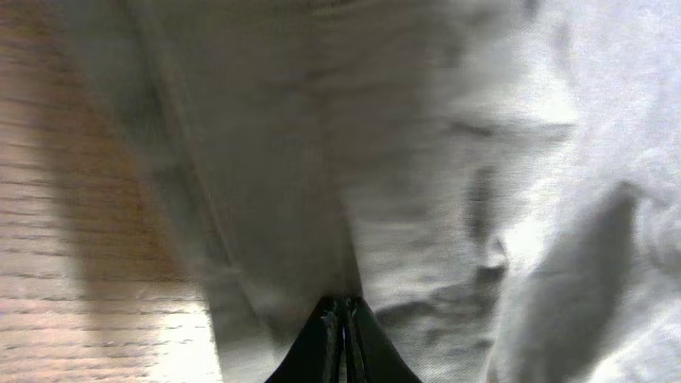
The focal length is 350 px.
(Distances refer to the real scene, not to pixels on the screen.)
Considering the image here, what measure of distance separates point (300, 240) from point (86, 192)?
0.05 meters

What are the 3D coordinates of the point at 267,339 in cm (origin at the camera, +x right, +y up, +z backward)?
(-2.3, -4.5, -10.5)

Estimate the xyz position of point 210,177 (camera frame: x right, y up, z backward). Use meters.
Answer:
(-0.036, 0.004, -0.094)

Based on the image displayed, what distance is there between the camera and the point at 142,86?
0.08 meters

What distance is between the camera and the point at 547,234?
0.426ft

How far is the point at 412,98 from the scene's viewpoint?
0.336 ft

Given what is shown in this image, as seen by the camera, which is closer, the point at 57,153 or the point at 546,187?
the point at 57,153

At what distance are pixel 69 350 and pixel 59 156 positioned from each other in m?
0.05

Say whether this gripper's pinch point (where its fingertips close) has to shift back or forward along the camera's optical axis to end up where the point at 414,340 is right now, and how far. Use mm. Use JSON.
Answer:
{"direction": "forward", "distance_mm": 27}

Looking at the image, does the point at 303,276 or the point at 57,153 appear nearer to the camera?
the point at 57,153

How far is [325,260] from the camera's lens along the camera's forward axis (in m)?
0.11

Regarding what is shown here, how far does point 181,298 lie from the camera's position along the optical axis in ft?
0.31

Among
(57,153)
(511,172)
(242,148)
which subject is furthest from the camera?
(511,172)

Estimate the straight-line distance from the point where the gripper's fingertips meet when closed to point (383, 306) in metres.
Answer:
0.03

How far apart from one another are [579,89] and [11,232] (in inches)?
6.38

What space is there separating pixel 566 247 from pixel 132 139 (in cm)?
15.3

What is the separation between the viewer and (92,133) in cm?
7.5

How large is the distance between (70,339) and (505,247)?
13.2cm

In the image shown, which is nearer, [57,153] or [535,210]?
[57,153]

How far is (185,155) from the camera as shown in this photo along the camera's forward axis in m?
0.09

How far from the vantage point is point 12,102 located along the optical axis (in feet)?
0.23

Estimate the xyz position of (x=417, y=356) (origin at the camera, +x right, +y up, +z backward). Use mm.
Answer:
(27, -60, -124)

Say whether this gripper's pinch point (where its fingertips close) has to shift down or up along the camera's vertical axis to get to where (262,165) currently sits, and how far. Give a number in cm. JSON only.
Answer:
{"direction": "up", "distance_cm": 4.1}

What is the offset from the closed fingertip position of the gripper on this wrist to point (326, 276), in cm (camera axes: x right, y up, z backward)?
(-0.4, 0.8, -1.2)

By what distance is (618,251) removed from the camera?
0.465 feet

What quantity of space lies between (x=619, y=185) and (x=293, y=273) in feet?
0.42

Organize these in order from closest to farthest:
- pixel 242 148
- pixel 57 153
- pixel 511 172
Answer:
1. pixel 57 153
2. pixel 242 148
3. pixel 511 172
